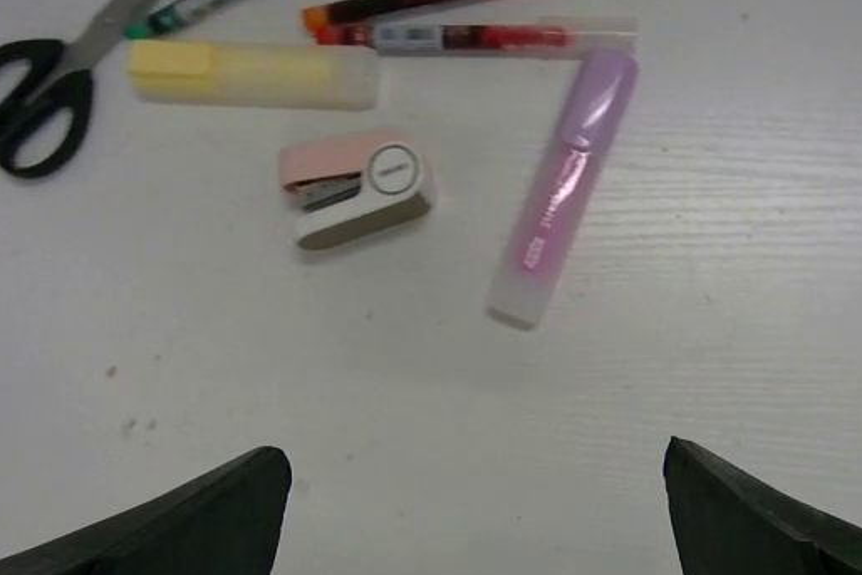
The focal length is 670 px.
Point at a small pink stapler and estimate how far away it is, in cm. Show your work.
Position in the image: (366, 183)
Endpoints: (346, 137), (371, 234)
Span in the image = √((371 - 346)² + (234 - 137)²) = 100 px
Physical span ≈ 4.1 cm
Depth = focal length · physical span / span in the image = 670 · 4.1 / 100 = 27.5 cm
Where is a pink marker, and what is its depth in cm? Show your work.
Position in the image: (601, 93)
Endpoints: (508, 322), (618, 50)
Span in the image = √((618 - 508)² + (322 - 50)²) = 293 px
Physical span ≈ 12.2 cm
Depth = focal length · physical span / span in the image = 670 · 12.2 / 293 = 27.9 cm
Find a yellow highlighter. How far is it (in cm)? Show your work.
Position in the image: (213, 74)
Endpoints: (128, 70), (377, 79)
Span in the image = √((377 - 128)² + (79 - 70)²) = 249 px
Physical span ≈ 11.4 cm
Depth = focal length · physical span / span in the image = 670 · 11.4 / 249 = 30.7 cm
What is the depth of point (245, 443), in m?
0.30
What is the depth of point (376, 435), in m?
0.29
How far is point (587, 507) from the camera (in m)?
0.28
